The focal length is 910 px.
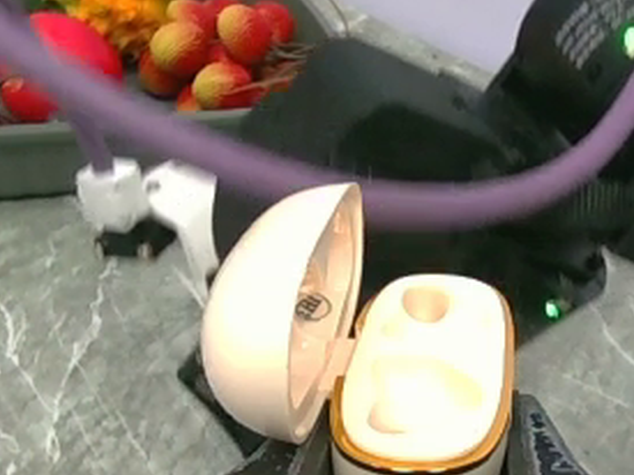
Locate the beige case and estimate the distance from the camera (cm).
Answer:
(423, 365), 12.1 cm

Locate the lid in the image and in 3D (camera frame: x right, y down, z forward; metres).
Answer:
(287,310), at (-0.003, 0.009, 0.106)

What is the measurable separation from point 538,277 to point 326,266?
0.149 m

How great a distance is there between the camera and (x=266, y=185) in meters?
0.169

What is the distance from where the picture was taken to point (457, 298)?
13.6 centimetres

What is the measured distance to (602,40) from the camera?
0.246 metres

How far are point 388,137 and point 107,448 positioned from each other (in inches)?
11.82

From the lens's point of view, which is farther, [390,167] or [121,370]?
[121,370]

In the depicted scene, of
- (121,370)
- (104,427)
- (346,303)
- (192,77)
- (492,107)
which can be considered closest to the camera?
(346,303)

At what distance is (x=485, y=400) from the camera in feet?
0.370

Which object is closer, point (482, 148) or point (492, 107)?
point (482, 148)

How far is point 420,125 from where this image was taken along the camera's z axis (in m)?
0.226

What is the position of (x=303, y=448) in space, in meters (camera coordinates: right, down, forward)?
(-0.002, 0.026, 0.113)

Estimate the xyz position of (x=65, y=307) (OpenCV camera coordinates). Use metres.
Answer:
(-0.140, 0.041, 0.541)

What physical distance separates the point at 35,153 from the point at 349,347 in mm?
486

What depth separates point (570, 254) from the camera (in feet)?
0.859

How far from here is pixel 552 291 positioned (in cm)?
26.5

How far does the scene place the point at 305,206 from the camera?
0.126m

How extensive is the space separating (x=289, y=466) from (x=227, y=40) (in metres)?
0.581
